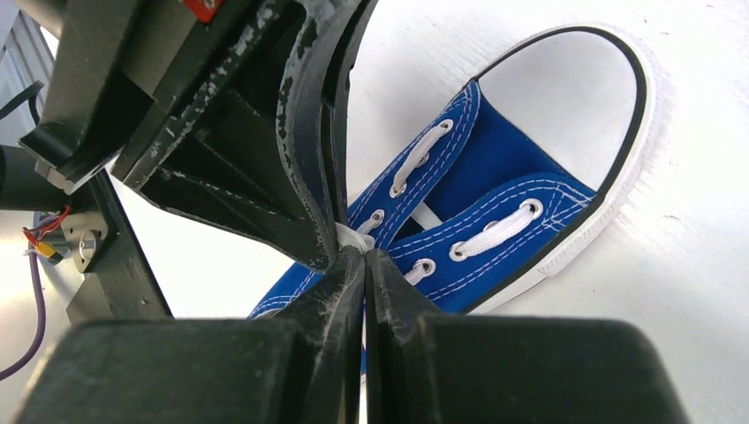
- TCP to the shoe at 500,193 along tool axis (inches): 0.8
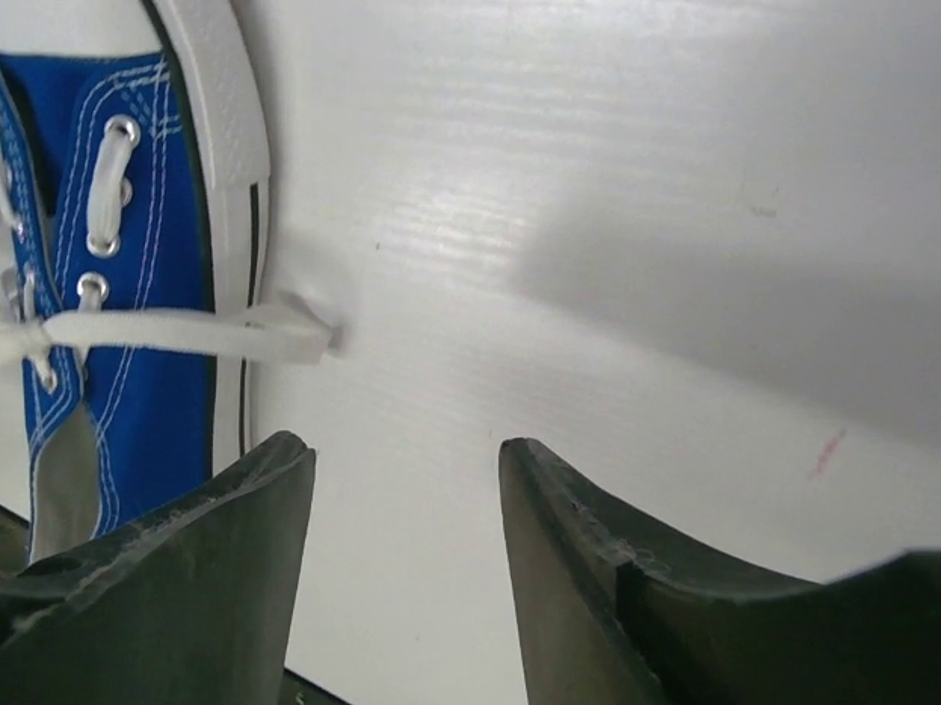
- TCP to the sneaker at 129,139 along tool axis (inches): 3.9
